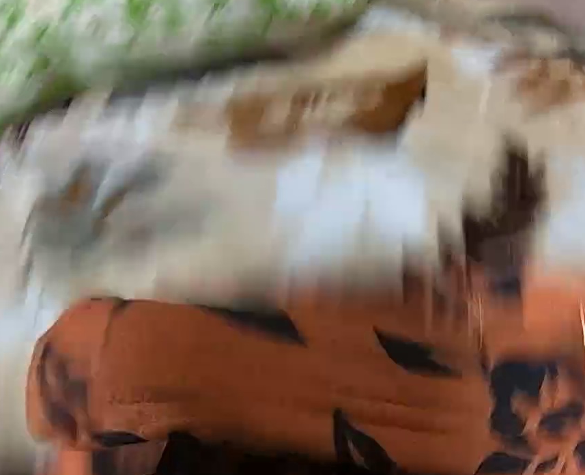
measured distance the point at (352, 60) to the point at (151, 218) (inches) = 6.8
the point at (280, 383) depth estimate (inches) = 3.9
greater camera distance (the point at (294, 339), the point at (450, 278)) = point at (450, 278)
